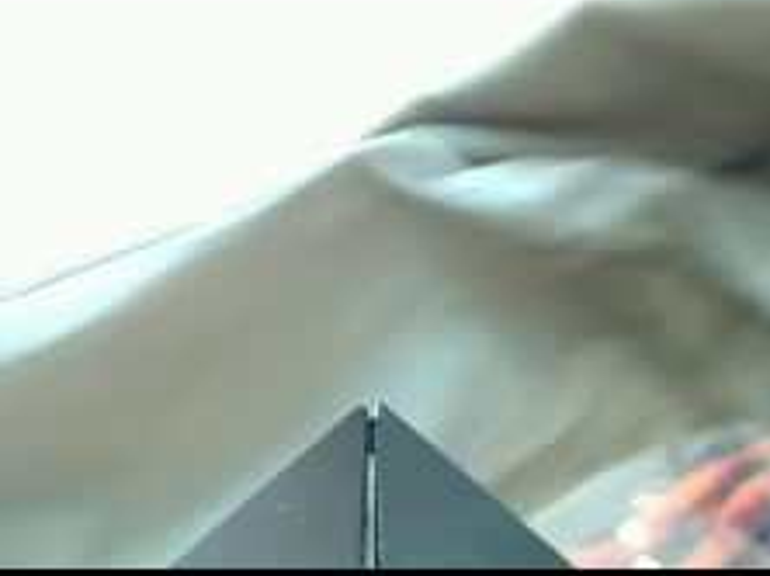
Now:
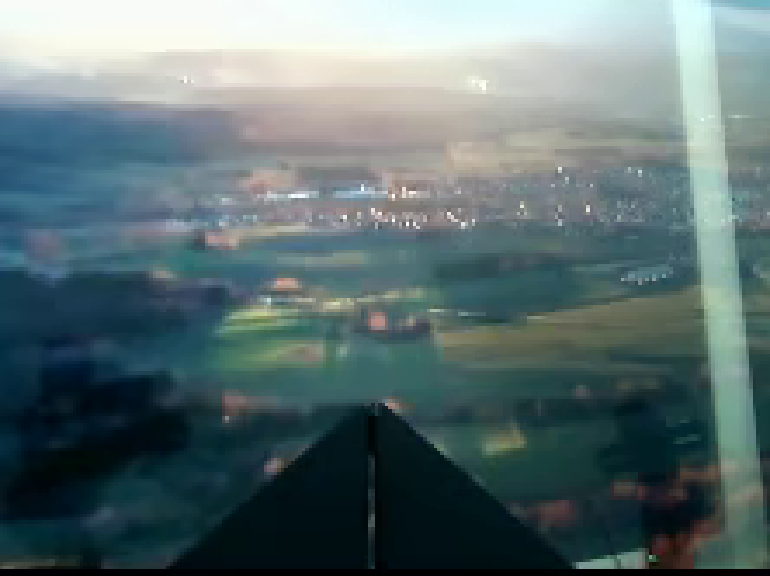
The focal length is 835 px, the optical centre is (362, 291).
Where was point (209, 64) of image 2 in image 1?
out of view
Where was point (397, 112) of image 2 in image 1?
out of view
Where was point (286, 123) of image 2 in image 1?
out of view
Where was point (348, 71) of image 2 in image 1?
out of view
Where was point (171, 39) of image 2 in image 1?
out of view
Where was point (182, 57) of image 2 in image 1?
out of view
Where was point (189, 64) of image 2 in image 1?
out of view
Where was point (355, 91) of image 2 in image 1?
out of view
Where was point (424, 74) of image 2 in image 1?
out of view
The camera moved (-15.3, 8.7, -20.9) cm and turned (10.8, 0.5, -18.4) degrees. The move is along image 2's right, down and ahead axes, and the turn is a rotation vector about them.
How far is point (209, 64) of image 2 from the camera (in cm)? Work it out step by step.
In image 1: out of view, so can't triangulate
Estimated depth ≈ 44.0 cm
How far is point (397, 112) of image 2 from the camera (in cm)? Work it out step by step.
In image 1: out of view, so can't triangulate
Estimated depth ≈ 47.0 cm
